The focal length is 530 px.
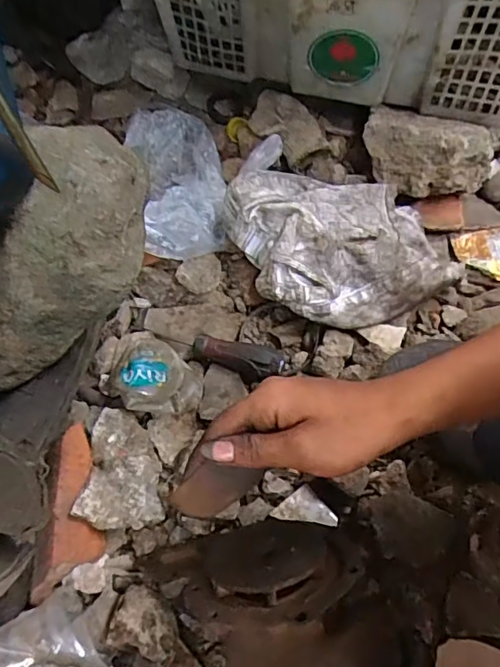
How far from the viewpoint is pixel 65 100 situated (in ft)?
2.346

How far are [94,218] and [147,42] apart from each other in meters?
0.430

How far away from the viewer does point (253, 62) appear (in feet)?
2.045

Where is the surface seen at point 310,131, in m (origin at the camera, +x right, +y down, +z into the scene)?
(0.074, -0.247, 0.646)

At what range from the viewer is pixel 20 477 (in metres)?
0.247

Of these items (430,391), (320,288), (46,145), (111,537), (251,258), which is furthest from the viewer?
(251,258)

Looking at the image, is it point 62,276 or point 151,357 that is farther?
point 151,357

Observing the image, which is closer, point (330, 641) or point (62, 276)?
point (330, 641)

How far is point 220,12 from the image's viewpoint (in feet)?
1.844

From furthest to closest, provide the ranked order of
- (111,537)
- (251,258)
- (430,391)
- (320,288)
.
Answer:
(251,258)
(320,288)
(111,537)
(430,391)

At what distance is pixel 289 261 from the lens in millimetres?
540

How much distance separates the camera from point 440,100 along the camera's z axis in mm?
596

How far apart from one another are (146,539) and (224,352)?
18.9 centimetres

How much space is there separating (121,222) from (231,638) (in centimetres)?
30.4

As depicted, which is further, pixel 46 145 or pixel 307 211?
pixel 307 211

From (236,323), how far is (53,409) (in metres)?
0.215

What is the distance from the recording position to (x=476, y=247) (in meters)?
0.607

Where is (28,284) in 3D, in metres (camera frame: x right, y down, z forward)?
(-0.170, -0.038, 0.403)

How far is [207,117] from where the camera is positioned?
0.696 meters

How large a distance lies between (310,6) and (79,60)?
1.096 ft

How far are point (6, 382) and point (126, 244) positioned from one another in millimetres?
150

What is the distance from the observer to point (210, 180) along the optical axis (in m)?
0.636

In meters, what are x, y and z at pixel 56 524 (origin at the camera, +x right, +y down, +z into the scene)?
(-0.158, 0.156, 0.430)
